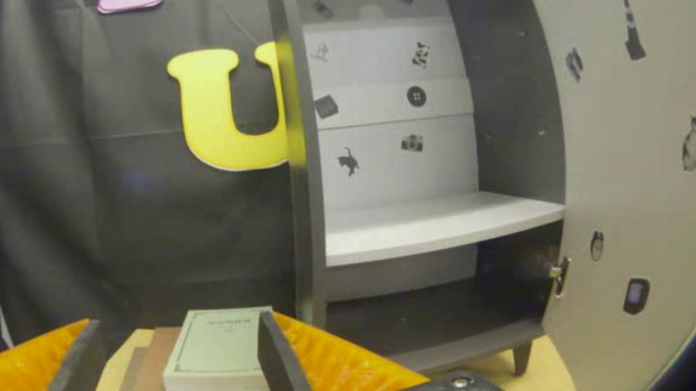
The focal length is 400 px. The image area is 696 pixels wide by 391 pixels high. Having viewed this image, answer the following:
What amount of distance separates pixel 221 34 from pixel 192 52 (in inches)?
3.77

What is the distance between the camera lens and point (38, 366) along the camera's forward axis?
87mm

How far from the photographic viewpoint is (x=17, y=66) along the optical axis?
68.4 centimetres

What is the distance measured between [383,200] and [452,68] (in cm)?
35.4

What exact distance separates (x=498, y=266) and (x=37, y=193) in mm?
1117

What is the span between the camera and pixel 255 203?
91.7 cm

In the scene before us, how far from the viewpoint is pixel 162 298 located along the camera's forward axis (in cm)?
89.8

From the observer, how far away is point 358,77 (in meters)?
0.762

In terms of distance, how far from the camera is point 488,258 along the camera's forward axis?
823 mm

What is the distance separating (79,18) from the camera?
74.7 centimetres

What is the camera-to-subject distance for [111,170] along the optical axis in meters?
0.815

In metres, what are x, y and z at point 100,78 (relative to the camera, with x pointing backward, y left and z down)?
(-0.780, 0.606, -0.330)

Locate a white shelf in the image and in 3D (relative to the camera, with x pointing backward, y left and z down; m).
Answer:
(440, 226), at (-0.570, -0.140, 0.054)

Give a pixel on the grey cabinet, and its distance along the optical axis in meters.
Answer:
(305, 89), 0.411 meters

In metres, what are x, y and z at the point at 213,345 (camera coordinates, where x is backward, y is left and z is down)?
(-0.644, 0.215, 0.322)

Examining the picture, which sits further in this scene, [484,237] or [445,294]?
[445,294]

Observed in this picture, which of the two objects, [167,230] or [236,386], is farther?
[167,230]

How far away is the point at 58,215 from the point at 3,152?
0.257 metres
